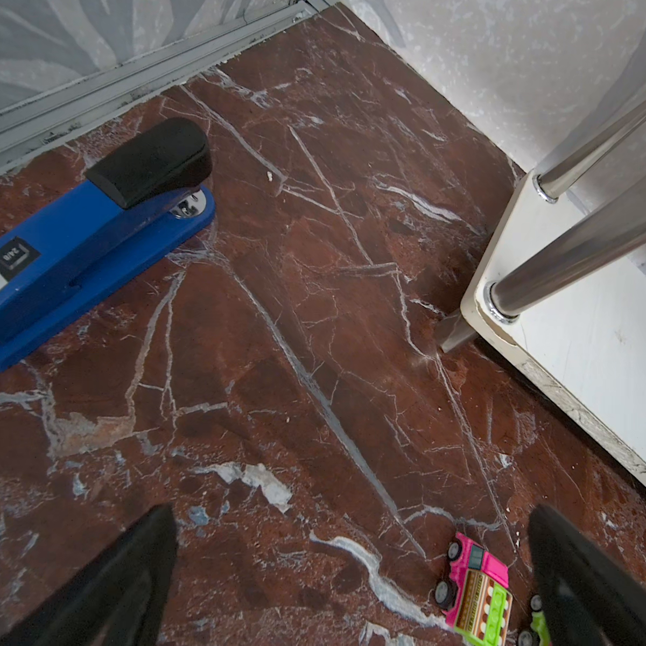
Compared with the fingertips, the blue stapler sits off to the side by 0.132 metres left.
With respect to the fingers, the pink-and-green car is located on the right.
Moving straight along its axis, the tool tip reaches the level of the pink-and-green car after 0.057 metres.
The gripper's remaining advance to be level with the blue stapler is 0.102 metres.
